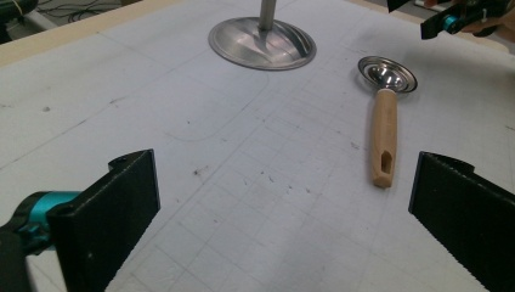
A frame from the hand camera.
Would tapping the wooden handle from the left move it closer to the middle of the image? No
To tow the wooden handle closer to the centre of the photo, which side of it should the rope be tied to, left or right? Left
